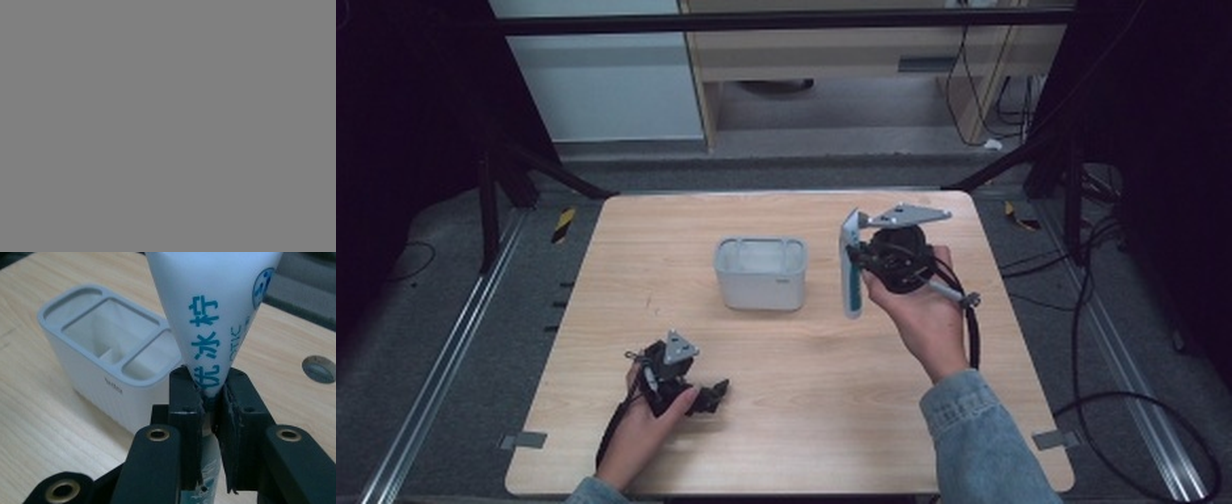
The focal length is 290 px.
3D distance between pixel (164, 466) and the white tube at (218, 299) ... 42mm
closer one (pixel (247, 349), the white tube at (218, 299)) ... the white tube at (218, 299)
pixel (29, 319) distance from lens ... 440mm
